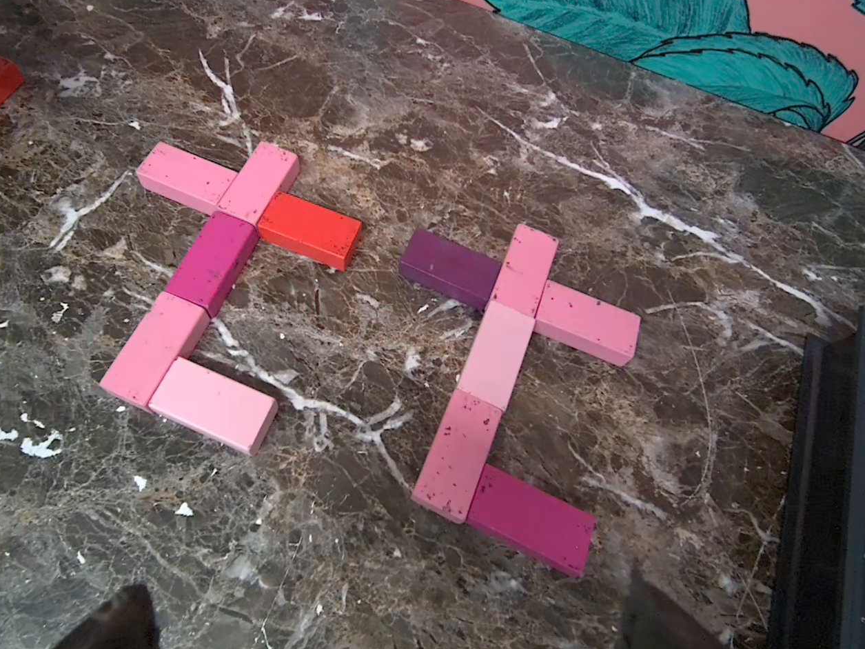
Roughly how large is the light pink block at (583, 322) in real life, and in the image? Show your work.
Real span ≈ 6.1 cm
Endpoints: (539, 304), (636, 343)
Span in the image = √((636 - 539)² + (343 - 304)²) = 105 px
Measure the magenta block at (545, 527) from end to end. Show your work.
Real span ≈ 6.1 cm
Endpoints: (475, 493), (589, 549)
Span in the image = √((589 - 475)² + (549 - 493)²) = 127 px
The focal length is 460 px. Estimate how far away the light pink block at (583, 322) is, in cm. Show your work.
Distance = focal length · real span / span in the image = 460 · 6.1 / 105 = 26.7 cm
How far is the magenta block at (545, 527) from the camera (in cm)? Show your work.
Distance = focal length · real span / span in the image = 460 · 6.1 / 127 = 22.1 cm
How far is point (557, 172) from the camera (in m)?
0.347
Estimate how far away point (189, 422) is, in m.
0.244
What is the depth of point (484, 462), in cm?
24.5
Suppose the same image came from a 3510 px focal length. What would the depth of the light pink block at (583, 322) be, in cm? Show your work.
Distance = focal length · real span / span in the image = 3510 · 6.1 / 105 = 203.9 cm
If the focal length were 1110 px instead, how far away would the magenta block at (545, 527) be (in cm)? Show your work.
Distance = focal length · real span / span in the image = 1110 · 6.1 / 127 = 53.3 cm
